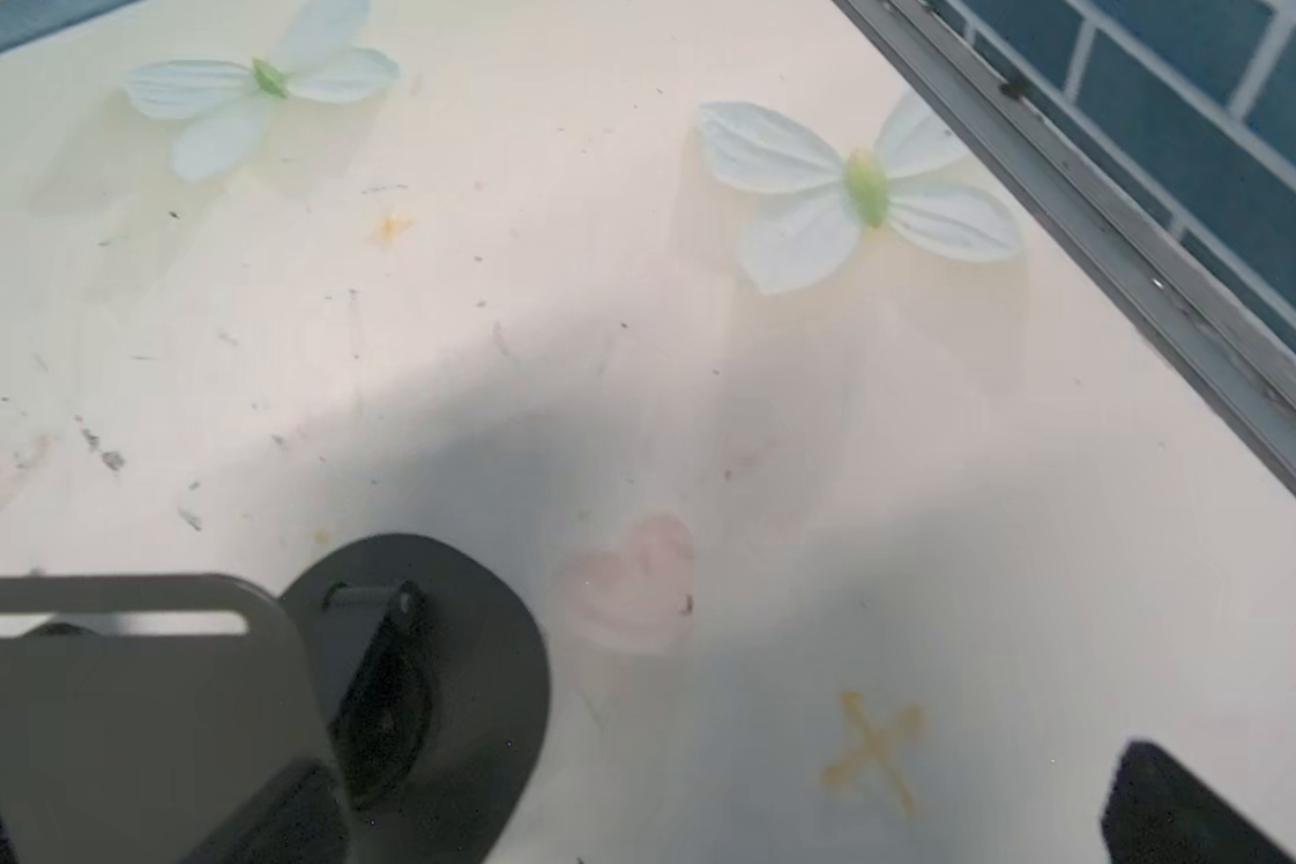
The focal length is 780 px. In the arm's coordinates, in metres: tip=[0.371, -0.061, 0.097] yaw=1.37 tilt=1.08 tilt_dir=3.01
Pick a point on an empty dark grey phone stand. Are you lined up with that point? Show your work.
Empty dark grey phone stand: at (125, 735)
Spot straight below the gripper: (757, 849)
Offset right in the picture: about -0.094 m
Offset up in the picture: about 0.011 m
Picture right, in the arm's axes = (cos(yaw), sin(yaw)) = (cos(1.37), sin(1.37)) = (0.199, 0.980)
Picture up, in the arm's axes = (-sin(yaw), cos(yaw)) = (-0.980, 0.199)
Move = offset right * picture right + offset up * picture up = -0.094 * (0.199, 0.980) + 0.011 * (-0.980, 0.199) = (-0.029, -0.090) m
Goal = tip + move = (0.371, -0.061) + (-0.029, -0.090) = (0.342, -0.151) m
Distance to move = sqrt((-0.029)^2 + (-0.090)^2) = 0.095 m
Lined up (within 0.02 m)? 0.095 >= 0.02, so no
